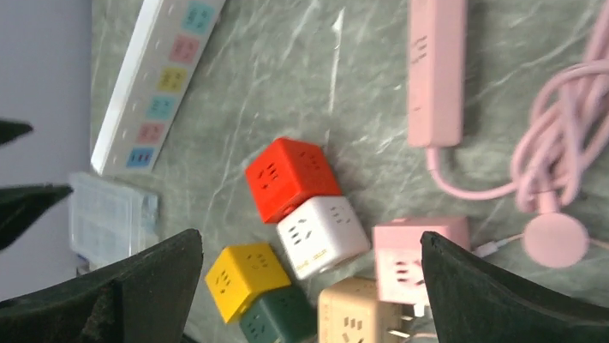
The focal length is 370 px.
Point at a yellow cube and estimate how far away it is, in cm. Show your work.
Pixel: (246, 273)
Edges: (211, 295), (276, 257)
Apparent size = sqrt((276 - 211)^2 + (295 - 257)^2) = 75 px
True size: about 7.8 cm
Distance = focal length * true size / apparent size = 370 * 7.8 / 75 = 38.5 cm
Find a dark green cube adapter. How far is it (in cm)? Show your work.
Pixel: (278, 321)
Edges: (248, 341), (312, 307)
Apparent size = sqrt((312 - 248)^2 + (341 - 307)^2) = 72 px
True size: about 7.2 cm
Distance = focal length * true size / apparent size = 370 * 7.2 / 72 = 37.0 cm
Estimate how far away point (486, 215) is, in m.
0.297
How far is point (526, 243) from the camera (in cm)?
25.0
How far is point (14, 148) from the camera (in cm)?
59.7
